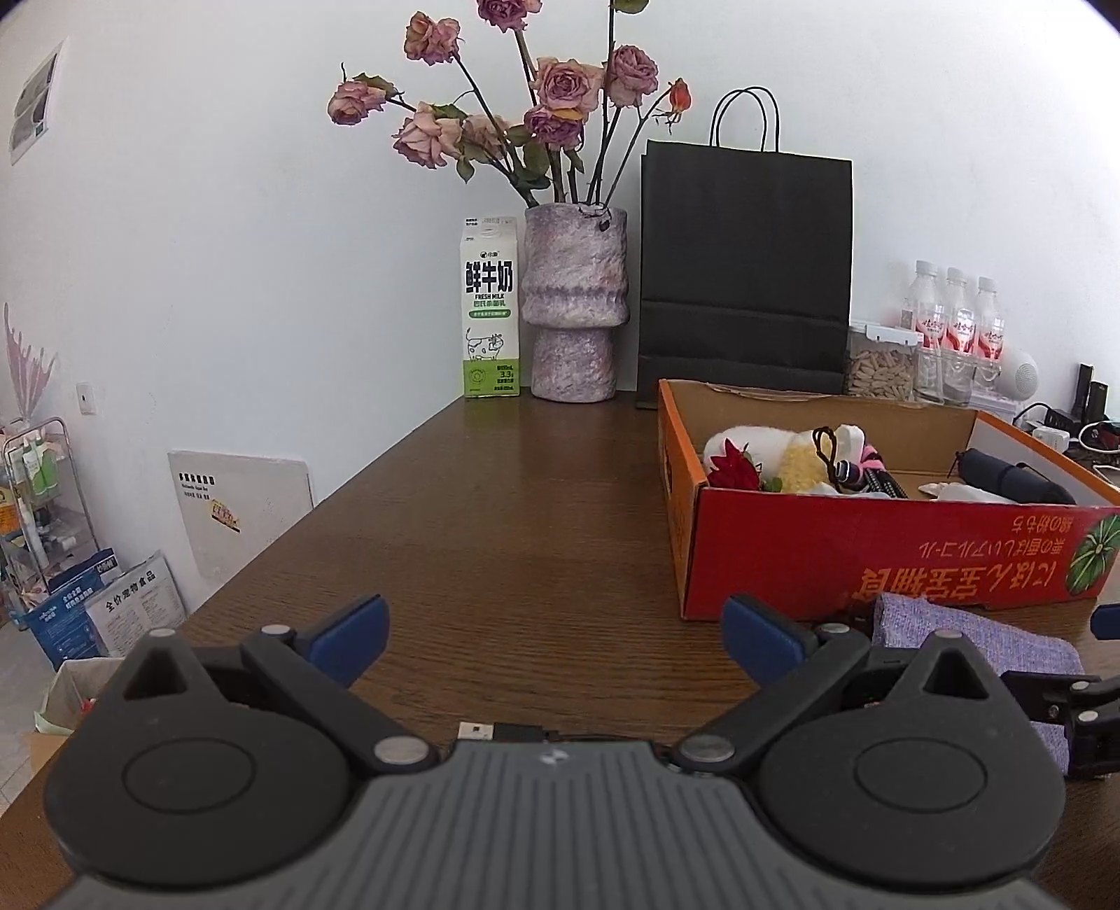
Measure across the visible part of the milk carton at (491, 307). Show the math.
True size ≈ 7.2 cm
Edges: (461, 308), (518, 307)
Size in pixels = √((518 − 461)² + (308 − 307)²) = 57 px
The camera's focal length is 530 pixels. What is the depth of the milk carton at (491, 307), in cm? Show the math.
Distance from the camera = focal length × true size ÷ size in pixels = 530 × 7.2 ÷ 57 = 66.9 cm
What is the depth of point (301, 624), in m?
0.237
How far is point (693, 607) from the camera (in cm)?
23.9
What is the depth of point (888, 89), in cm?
49.8
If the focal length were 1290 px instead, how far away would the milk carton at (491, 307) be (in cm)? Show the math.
Distance from the camera = focal length × true size ÷ size in pixels = 1290 × 7.2 ÷ 57 = 162.9 cm
